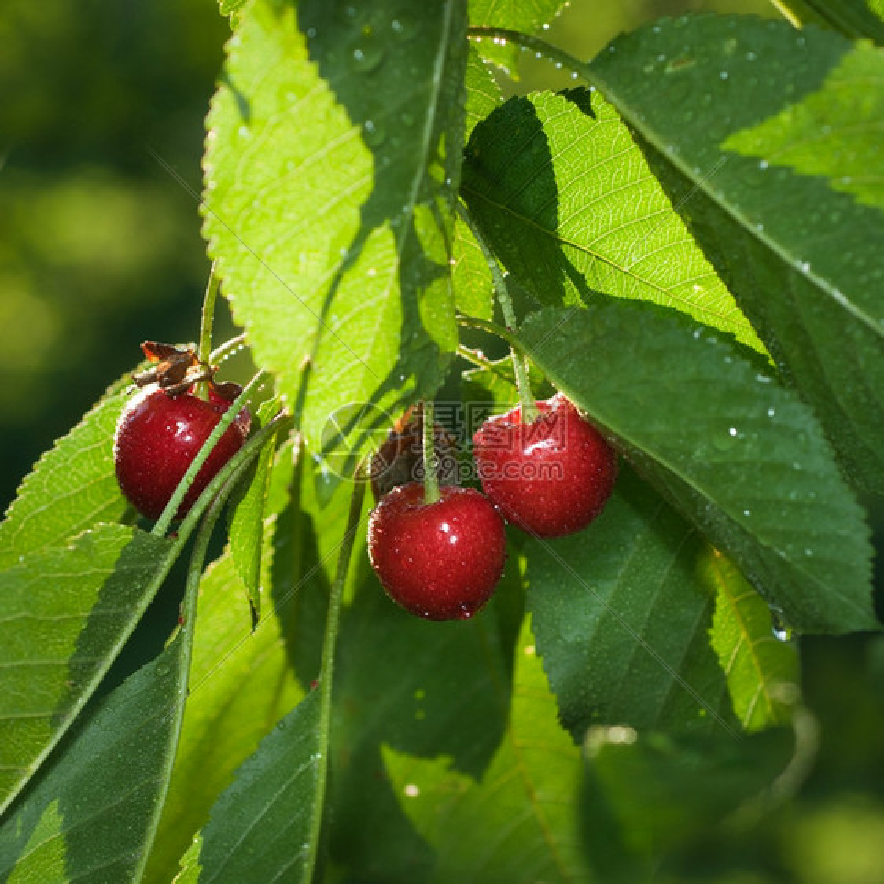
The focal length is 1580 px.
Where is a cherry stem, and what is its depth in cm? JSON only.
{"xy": [507, 318], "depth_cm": 22.2}
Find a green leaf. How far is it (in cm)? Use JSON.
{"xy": [719, 452], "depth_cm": 19.9}
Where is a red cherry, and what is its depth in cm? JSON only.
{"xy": [545, 467], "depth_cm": 22.3}
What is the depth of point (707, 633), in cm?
24.1
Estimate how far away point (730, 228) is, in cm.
20.0
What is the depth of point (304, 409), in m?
0.20
